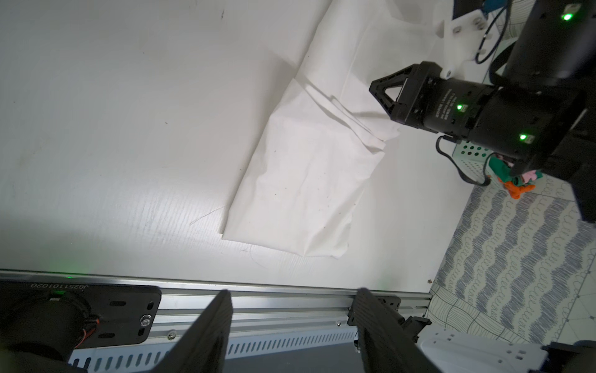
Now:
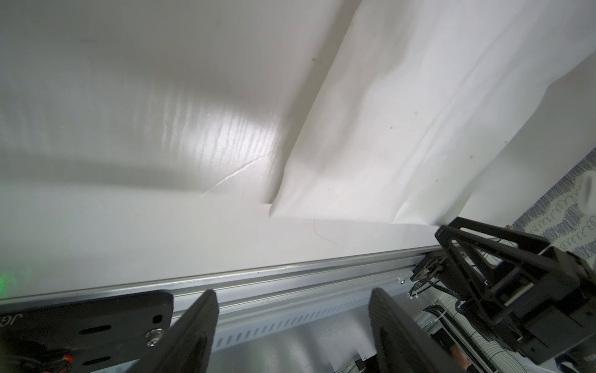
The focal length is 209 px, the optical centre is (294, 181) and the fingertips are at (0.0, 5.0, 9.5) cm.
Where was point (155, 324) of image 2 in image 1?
[147, 310]
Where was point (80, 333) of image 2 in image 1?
[109, 304]
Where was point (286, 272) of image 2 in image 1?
[238, 290]
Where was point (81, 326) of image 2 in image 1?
[111, 298]
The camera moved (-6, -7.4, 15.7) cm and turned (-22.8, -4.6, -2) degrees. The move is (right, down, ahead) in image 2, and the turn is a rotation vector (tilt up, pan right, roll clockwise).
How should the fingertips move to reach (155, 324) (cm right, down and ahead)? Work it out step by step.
Same point in image 1: (147, 310)
Lens distortion: small
Without the rotation = (147, 310) rotated by (22.8, 4.6, 2) degrees = (186, 207)
Disparity in y = 207 − 324 = -117 px
Pixels from centre = 207 − 181 = 26 px
Depth = (focal length × move down − pixels from centre × move ahead) ÷ disparity = (209 × (-7.4) − 26 × 15.7) ÷ (-117) = (-1546.6 − 408.2) ÷ (-117) = -1954.8 ÷ (-117) = 16.7 cm
Right of the camera ≈ -11.1 cm
Down from the camera ≈ 10.7 cm
Offset = (right, down, depth) − fingertips = (-11.1, 10.7, 16.7) − (0.0, 5.0, 9.5) = (-11.1, 5.7, 7.2) cm
Between the fingers? no
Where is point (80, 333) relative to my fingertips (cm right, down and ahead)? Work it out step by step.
Same point in image 1: (109, 304)
Lens distortion: small
Without the rotation = (109, 304) rotated by (22.8, 4.6, 2) degrees = (155, 200)
Disparity in y = 200 − 333 = -133 px
Pixels from centre = 200 − 181 = 19 px
Depth = (focal length × move down − pixels from centre × move ahead) ÷ disparity = (209 × (-7.4) − 19 × 15.7) ÷ (-133) = (-1546.6 − 298.3) ÷ (-133) = -1844.9 ÷ (-133) = 13.9 cm
Right of the camera ≈ -14.2 cm
Down from the camera ≈ 9.5 cm
Offset = (right, down, depth) − fingertips = (-14.2, 9.5, 13.9) − (0.0, 5.0, 9.5) = (-14.2, 4.5, 4.4) cm
Between the fingers? no
